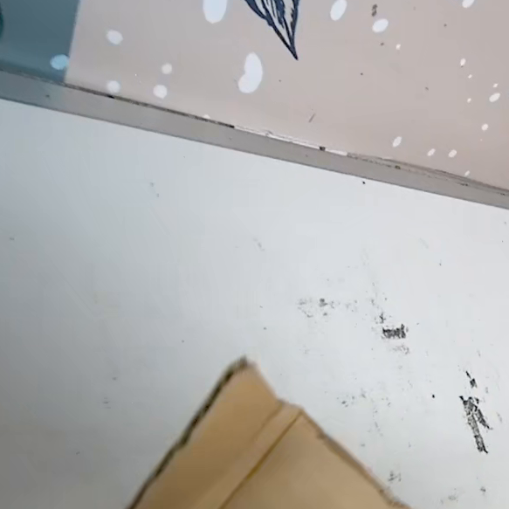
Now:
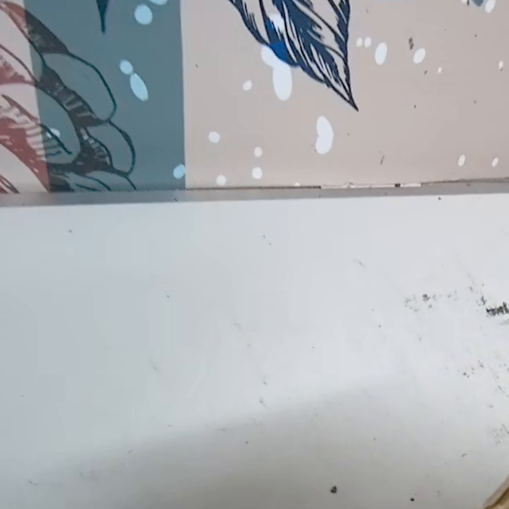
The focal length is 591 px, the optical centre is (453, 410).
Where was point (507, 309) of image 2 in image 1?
[404, 333]
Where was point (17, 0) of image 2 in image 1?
out of view
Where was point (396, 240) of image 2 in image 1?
[306, 223]
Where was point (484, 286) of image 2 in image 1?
[386, 301]
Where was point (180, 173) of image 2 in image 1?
[60, 64]
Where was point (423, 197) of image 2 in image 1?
[345, 176]
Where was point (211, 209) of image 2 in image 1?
[89, 128]
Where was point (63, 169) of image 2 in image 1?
out of view
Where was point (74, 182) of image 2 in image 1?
out of view
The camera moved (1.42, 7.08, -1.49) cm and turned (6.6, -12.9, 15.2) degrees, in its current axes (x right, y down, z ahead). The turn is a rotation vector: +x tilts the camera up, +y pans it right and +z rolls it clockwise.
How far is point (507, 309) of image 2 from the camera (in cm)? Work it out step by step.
Match in image 1: (404, 333)
Lens distortion: small, but non-square pixels can throw off triangulation
Estimated depth ≈ 47.7 cm
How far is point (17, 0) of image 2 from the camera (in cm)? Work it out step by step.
Match in image 1: out of view, so can't triangulate
Estimated depth ≈ 32.6 cm
